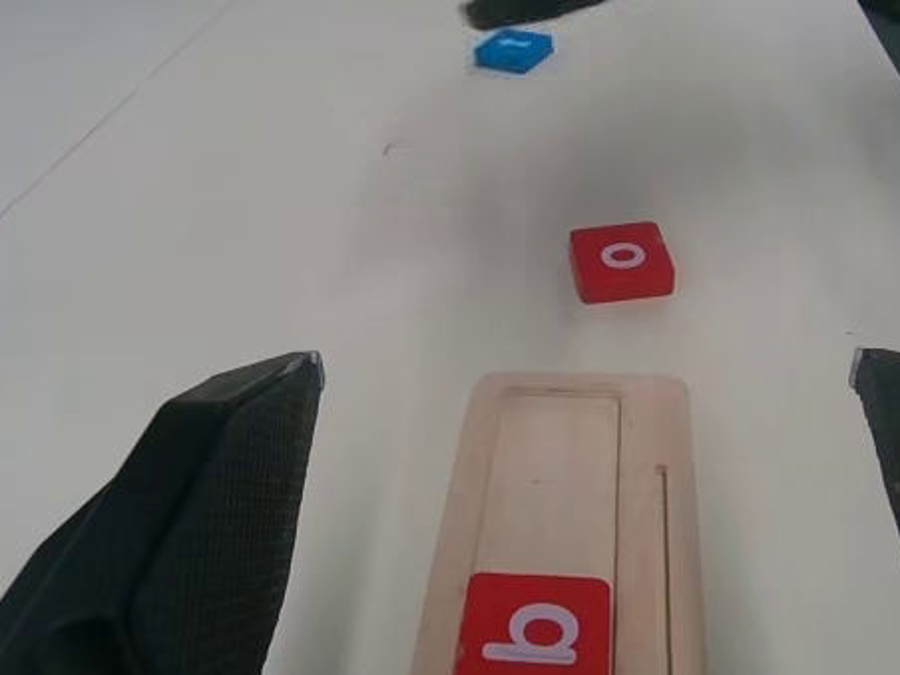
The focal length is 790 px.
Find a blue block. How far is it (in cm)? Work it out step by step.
Location: (516, 48)
Opposite edges: (477, 45), (550, 55)
Span in pixels = √((550 - 477)² + (55 - 45)²) = 74 px
Real span ≈ 3.9 cm
Distance = focal length × real span / span in pixels = 790 × 3.9 / 74 = 41.6 cm
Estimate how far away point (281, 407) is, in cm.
9.0
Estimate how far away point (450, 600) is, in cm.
17.5
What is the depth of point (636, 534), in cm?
18.3
